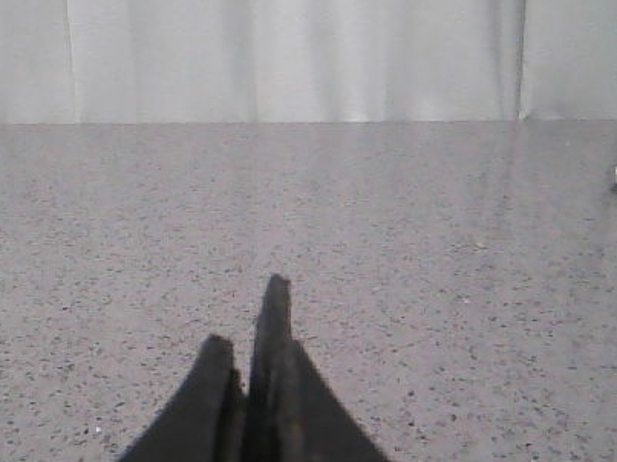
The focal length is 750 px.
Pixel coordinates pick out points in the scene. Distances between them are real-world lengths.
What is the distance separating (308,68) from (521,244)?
0.354 m

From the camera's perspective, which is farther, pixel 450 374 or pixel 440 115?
pixel 440 115

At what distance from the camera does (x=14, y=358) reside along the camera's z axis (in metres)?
0.319

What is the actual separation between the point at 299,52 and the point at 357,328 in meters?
0.438

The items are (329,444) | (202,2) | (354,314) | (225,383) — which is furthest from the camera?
(202,2)

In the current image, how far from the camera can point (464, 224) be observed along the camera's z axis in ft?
1.555

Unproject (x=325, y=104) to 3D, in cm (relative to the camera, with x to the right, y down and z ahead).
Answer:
(1.7, -12.5, 74.6)

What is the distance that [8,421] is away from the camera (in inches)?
10.86

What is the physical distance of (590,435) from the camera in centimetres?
27.4

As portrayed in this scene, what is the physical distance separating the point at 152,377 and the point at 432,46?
1.697 feet

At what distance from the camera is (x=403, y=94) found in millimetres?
744

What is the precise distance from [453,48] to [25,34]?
0.413 metres

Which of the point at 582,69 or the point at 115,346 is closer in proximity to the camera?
the point at 115,346

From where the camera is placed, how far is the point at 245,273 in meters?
0.405

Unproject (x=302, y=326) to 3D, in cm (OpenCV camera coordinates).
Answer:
(-0.3, 4.4, 34.8)

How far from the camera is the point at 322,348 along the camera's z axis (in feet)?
1.083

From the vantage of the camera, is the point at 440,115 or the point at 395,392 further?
the point at 440,115

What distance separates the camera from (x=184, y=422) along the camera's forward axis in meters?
0.091

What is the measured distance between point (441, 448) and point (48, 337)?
18.1cm

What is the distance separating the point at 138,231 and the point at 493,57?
1.396 feet

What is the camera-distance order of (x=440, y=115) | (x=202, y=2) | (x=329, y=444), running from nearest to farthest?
1. (x=329, y=444)
2. (x=202, y=2)
3. (x=440, y=115)

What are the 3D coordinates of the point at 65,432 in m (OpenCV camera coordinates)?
(-0.089, 0.073, 0.270)

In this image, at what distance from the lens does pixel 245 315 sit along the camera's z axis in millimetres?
357
